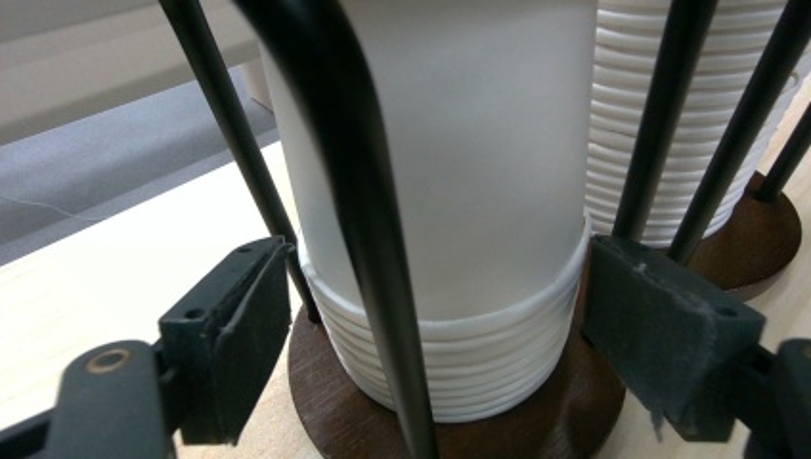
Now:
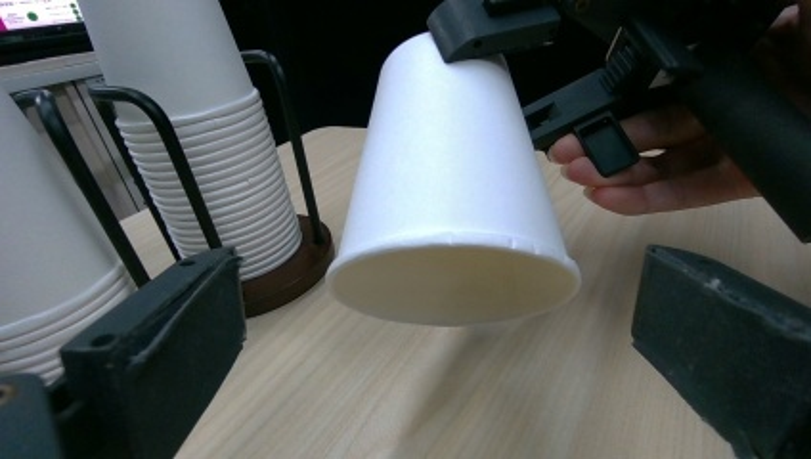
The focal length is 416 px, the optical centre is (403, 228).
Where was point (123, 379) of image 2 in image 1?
on the gripper
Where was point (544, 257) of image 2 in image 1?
out of view
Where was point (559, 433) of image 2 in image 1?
out of view
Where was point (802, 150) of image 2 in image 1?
out of view
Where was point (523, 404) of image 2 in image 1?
out of view
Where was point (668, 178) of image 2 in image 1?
out of view
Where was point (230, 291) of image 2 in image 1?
on the gripper
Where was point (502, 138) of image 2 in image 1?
out of view
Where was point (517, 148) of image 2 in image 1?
out of view
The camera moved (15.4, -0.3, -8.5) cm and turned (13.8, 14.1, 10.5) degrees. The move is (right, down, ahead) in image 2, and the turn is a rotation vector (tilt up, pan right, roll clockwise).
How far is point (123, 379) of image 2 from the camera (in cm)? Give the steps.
In image 1: it moves with the camera, so can't triangulate
Depth by eye: about 5.5 cm
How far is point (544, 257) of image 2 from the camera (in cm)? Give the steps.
In image 1: out of view, so can't triangulate
Depth by eye: about 10.6 cm
